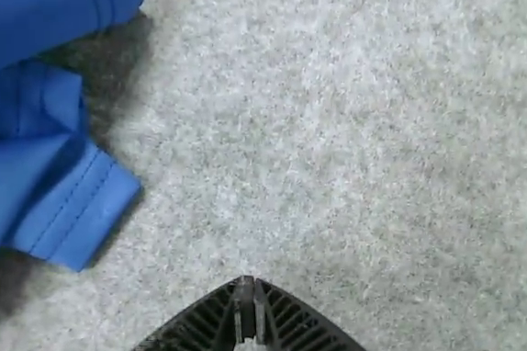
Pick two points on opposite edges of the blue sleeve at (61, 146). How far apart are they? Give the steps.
Real size: about 6.0 cm
Opposite edges: (61, 70), (61, 264)
Apparent size = 264 - 70 = 194 px
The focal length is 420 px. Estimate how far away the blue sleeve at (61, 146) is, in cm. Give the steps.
Distance from the camera = focal length * real size / apparent size = 420 * 6.0 / 194 = 13.0 cm
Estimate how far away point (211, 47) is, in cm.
15.2
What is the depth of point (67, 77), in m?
0.123
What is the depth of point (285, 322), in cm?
10.6
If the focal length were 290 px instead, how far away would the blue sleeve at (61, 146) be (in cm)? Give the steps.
Distance from the camera = focal length * real size / apparent size = 290 * 6.0 / 194 = 9.0 cm
